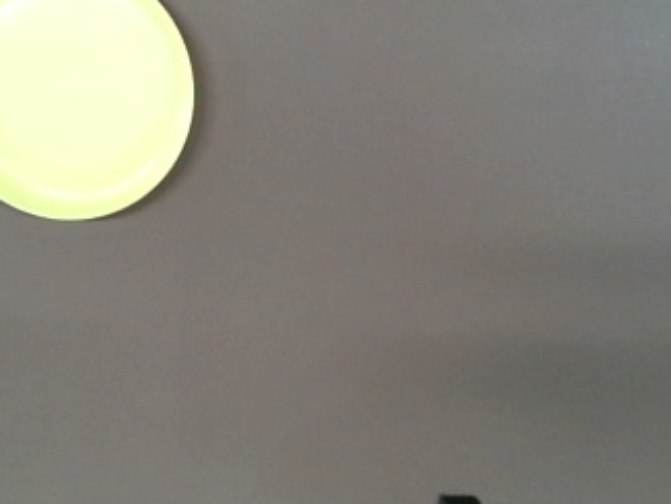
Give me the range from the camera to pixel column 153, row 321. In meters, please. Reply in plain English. Roughly 0.611m from the viewpoint.
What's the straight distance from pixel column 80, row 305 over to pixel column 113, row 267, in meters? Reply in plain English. Close to 0.040m.
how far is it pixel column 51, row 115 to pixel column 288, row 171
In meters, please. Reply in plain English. Straight line: 0.178m.
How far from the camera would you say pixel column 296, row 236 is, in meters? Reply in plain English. Pixel column 296, row 236 sits about 0.601m away.
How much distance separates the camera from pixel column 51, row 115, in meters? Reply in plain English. It's about 0.566m away.
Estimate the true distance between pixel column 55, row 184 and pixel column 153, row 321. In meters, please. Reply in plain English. Looks like 0.127m.
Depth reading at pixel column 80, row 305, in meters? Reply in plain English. Close to 0.604m.
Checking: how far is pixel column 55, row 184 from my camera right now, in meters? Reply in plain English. Depth: 0.577m.
